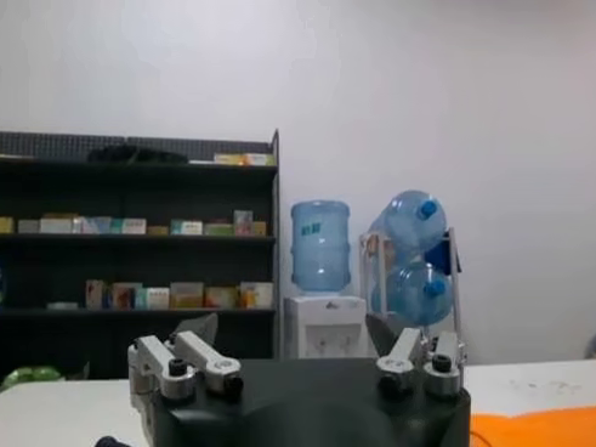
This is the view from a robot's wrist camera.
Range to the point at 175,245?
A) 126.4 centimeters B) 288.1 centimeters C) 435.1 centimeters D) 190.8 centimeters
D

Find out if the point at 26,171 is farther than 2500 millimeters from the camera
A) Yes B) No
B

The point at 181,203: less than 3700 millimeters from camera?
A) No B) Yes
B

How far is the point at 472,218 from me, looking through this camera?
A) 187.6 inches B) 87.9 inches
B

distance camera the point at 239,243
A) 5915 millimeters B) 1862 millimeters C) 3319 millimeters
B

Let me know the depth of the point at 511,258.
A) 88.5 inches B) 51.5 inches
A

